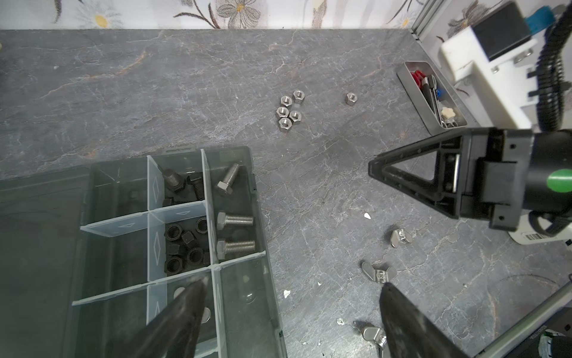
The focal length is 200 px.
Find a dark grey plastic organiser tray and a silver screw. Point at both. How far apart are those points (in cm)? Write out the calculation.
Dark grey plastic organiser tray: at (60, 322), depth ≈ 22.4 cm
Silver screw: at (223, 185), depth ≈ 29.4 cm
Difference in the image plane ≈ 21.2 cm
Depth difference = 29.4 − 22.4 = 7.0 cm
Distance = √(difference in the image plane² + depth difference²) = √(21.2² + 7.0²) = 22.3 cm
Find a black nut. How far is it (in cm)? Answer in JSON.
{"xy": [173, 233], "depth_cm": 27.6}
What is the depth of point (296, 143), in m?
0.382
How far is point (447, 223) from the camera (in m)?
0.380
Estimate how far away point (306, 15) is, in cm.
54.5
